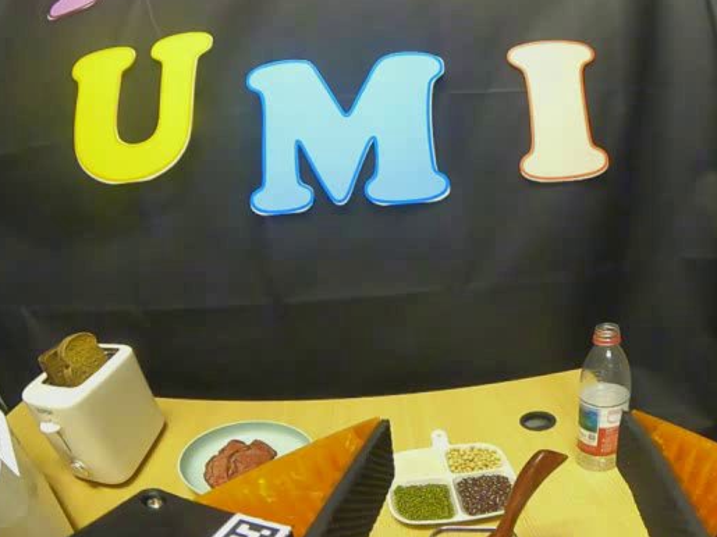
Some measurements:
* **the plate located at (277,436) compared to the bottle located at (597,415), nearer:** The bottle
* **the spot at (283,297) observed depth:** 31.0 inches
* **the spot at (618,253) z distance from camera:** 28.7 inches
